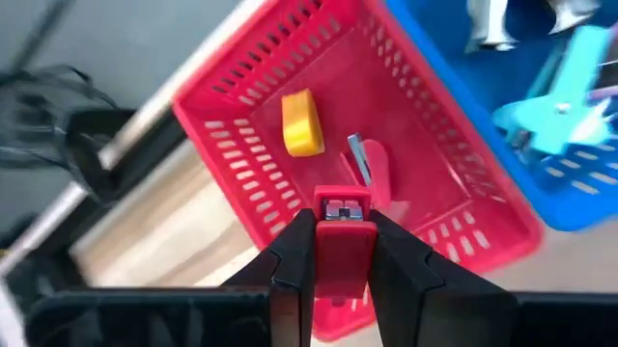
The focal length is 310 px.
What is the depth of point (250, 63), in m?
0.169
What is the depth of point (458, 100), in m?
0.122
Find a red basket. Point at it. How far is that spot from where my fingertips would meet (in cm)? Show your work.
Where the fingertips would meet: at (340, 231), depth ≈ 11.0 cm
Red basket: at (329, 46), depth ≈ 19.0 cm
Forward = object depth - fingertip depth = 19.0 - 11.0 = 8.0 cm
Right of the fingertips ≈ 0.1 cm
Down from the fingertips ≈ -9.8 cm
Straight-line distance = sqrt(forward^2 + right^2 + down^2) = sqrt(8.0^2 + 0.1^2 + (-9.8)^2) = 12.7 cm
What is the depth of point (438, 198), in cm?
18.1
